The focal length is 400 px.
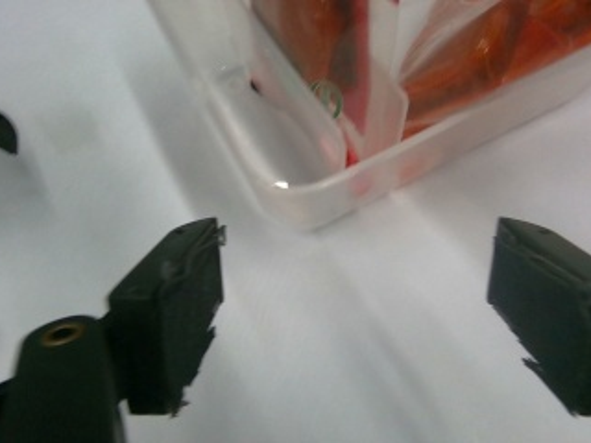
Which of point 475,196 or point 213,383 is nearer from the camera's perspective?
point 213,383

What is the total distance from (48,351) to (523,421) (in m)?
0.163

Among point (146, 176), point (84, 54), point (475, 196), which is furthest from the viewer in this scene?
point (84, 54)

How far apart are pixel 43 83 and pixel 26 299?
144mm

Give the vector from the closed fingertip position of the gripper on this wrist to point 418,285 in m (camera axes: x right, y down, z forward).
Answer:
(0.039, 0.022, 0.067)

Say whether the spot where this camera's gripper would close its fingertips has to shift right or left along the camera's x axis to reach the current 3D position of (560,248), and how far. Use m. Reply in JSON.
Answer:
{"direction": "right", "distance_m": 0.037}

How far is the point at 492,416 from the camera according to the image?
151 mm

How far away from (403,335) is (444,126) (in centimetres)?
8.8

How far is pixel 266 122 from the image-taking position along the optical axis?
0.229 meters

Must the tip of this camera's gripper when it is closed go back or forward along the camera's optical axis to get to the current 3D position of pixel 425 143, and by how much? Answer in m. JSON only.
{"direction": "forward", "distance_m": 0.048}

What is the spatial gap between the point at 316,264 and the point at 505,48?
119mm

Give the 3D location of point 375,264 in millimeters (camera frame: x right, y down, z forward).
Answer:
(37, 20, 184)

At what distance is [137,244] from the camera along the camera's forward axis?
0.201m

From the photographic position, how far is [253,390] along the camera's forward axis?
0.541 feet

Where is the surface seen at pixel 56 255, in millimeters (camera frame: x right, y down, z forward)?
(-116, 17, 203)

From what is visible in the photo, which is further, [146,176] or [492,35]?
[146,176]

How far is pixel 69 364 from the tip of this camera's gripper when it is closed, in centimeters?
7.2

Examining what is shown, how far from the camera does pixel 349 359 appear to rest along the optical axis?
0.546 ft

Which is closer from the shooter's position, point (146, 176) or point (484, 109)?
point (484, 109)

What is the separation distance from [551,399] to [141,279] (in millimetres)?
162

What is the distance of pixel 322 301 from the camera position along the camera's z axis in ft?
0.587

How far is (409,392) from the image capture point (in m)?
0.158

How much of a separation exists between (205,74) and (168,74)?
2.4 cm

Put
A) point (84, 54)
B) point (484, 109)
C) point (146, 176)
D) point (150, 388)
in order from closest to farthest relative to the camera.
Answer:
point (150, 388)
point (484, 109)
point (146, 176)
point (84, 54)

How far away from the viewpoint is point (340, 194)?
165 millimetres

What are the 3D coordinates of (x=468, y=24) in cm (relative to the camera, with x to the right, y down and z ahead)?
(7.4, -8.5, 16.7)

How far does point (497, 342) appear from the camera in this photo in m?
0.163
